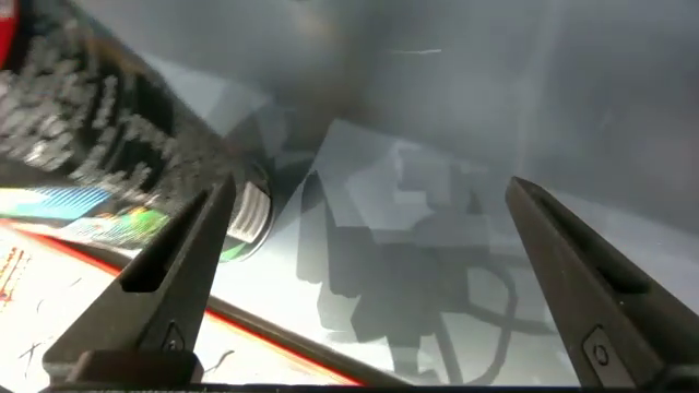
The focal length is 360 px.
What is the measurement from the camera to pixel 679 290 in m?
0.18

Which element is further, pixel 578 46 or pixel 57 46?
pixel 578 46

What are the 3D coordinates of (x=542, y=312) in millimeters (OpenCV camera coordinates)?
(103, 60, 184)

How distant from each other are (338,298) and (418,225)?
61 mm

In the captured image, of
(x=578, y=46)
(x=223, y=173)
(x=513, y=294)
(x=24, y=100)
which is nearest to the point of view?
(x=24, y=100)

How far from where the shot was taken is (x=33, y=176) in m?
0.08

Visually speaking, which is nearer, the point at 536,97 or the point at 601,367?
the point at 601,367

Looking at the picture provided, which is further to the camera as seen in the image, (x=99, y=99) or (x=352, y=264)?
(x=352, y=264)

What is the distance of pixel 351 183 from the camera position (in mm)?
215

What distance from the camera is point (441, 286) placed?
0.19 meters

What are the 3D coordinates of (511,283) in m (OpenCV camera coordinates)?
(0.089, 0.046, 0.189)

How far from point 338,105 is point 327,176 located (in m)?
0.05

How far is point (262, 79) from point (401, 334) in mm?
186

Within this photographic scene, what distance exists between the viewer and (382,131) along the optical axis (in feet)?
0.73

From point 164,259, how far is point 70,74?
46 millimetres

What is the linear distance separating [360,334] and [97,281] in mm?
160

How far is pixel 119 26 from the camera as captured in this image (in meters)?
0.28

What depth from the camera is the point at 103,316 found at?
6.8 cm

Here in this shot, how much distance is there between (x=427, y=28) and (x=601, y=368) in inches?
8.74

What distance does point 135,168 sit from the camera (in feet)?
0.33

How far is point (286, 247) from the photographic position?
0.21m

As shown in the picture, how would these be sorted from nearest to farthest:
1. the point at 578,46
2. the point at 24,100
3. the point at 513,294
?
1. the point at 24,100
2. the point at 513,294
3. the point at 578,46

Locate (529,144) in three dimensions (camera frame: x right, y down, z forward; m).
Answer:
(0.109, -0.031, 0.209)
